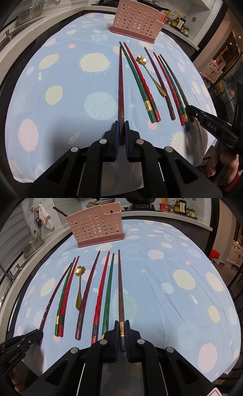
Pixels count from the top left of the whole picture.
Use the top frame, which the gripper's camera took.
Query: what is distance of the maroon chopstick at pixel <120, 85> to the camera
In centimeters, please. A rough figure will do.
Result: 16 cm.
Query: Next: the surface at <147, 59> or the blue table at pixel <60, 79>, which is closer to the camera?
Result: The blue table at pixel <60, 79>.
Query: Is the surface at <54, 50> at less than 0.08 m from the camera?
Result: No.
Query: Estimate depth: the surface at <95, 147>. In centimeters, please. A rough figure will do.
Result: 7 cm.
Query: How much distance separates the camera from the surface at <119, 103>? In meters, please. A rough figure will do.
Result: 0.14 m.
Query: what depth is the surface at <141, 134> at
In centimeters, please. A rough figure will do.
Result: 13 cm.
